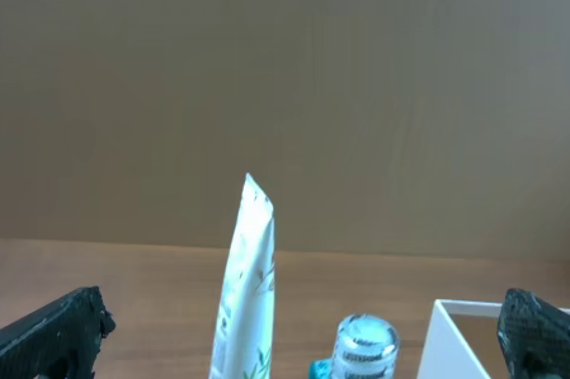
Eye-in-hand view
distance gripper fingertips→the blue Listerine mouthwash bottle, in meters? The fingertips are 0.127 metres from the blue Listerine mouthwash bottle.
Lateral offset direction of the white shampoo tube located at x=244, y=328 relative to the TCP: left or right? I'd say left.
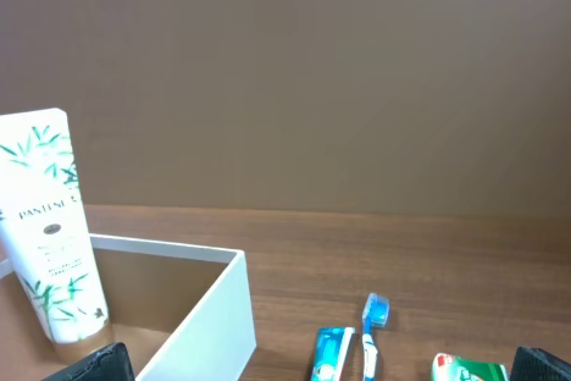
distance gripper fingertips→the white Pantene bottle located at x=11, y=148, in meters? The fingertips are 0.302 metres from the white Pantene bottle.
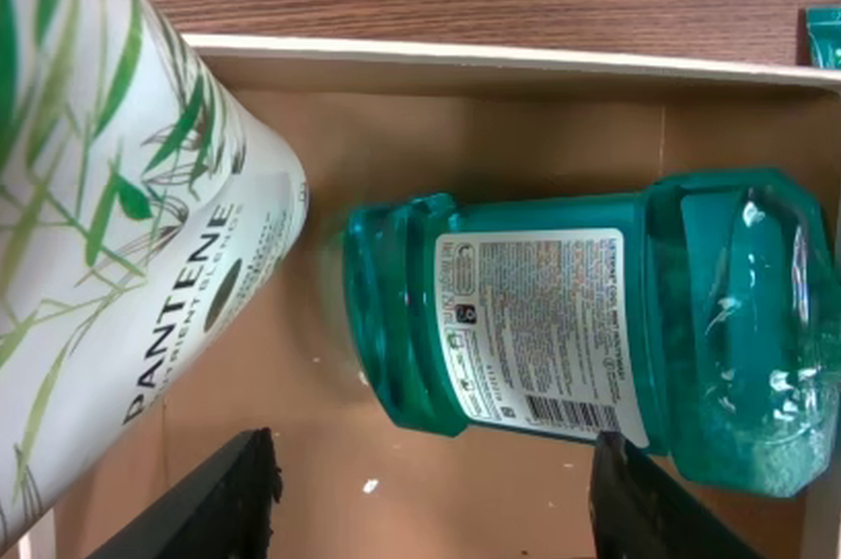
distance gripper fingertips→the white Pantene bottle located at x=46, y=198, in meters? The fingertips are 0.063 metres from the white Pantene bottle located at x=46, y=198.
